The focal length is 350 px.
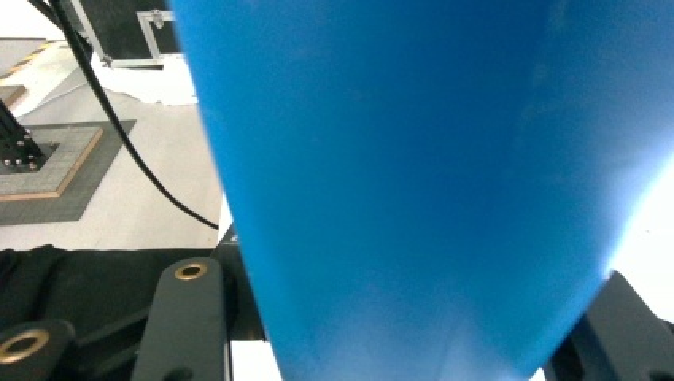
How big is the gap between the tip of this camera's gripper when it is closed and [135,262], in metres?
0.342

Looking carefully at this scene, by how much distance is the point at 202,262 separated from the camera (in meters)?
0.078

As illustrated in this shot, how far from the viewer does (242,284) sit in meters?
0.079

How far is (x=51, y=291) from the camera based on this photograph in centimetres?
31.5

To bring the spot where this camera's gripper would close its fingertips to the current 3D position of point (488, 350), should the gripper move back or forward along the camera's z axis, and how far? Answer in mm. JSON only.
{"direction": "back", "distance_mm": 46}

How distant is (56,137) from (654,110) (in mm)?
2043

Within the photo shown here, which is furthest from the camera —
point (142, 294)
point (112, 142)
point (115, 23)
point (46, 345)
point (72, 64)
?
point (72, 64)

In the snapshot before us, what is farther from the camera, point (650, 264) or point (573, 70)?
point (650, 264)

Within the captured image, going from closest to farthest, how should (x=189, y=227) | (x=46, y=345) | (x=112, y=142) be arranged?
(x=46, y=345) → (x=189, y=227) → (x=112, y=142)

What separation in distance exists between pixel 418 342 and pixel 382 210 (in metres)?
0.032

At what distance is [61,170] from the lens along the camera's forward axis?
55.19 inches

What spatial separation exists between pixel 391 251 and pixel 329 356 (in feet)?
0.102

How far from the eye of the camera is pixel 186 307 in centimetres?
6.7

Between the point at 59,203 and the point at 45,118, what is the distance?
2.483 feet

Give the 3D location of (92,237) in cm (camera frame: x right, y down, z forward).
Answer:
(-81.6, 15.9, 115.0)

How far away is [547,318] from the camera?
6.1cm

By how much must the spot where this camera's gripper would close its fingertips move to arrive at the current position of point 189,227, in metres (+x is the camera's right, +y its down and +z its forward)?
(-0.505, 0.122, 1.056)

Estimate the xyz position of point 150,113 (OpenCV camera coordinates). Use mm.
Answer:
(-934, -384, 1725)

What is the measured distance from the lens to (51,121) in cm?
170.5

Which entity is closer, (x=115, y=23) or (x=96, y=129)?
(x=96, y=129)

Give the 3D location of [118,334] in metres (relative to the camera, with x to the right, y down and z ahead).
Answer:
(-0.043, 0.028, 0.068)

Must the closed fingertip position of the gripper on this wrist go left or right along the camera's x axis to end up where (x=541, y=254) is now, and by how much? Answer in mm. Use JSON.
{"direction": "right", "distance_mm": 22}

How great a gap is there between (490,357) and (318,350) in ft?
0.111

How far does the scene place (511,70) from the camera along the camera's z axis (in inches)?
1.45

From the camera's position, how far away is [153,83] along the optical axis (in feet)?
6.076

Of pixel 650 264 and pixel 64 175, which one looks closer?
pixel 650 264

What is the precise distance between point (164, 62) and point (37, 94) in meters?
0.720
